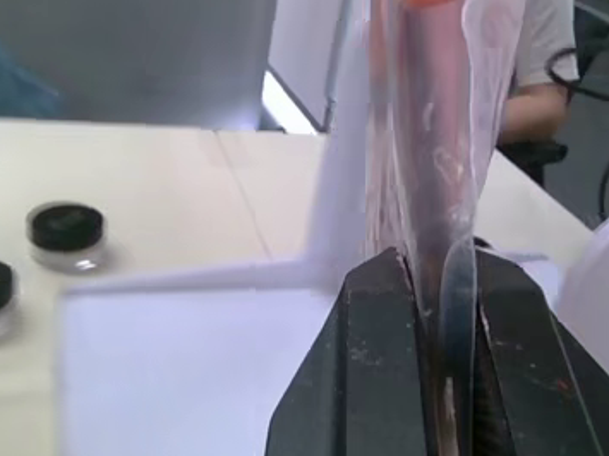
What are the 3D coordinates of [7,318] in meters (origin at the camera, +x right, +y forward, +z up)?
(-0.183, 0.437, -0.056)

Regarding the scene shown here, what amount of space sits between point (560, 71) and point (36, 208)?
40.7 cm

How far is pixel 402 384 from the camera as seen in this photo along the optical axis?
0.064 meters

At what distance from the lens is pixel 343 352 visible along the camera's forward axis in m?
0.069

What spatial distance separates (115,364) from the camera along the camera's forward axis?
25.4 cm

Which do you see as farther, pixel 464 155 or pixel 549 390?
pixel 464 155

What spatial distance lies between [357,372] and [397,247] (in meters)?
0.026

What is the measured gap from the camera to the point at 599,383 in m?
0.065

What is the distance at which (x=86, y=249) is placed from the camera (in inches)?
19.62

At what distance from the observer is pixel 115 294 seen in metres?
0.288

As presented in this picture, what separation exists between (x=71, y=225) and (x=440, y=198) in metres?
0.447

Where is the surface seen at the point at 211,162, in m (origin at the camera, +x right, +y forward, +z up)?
(-0.091, 0.678, 0.066)

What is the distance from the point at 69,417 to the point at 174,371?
0.039 metres

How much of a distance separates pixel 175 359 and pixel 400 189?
0.615ft

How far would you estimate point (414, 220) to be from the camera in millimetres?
87

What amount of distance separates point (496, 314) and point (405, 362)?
0.013 m

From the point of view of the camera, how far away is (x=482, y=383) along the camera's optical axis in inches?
2.65

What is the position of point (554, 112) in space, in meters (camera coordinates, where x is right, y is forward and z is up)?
(0.083, 0.217, 0.038)

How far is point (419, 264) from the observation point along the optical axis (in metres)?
0.082
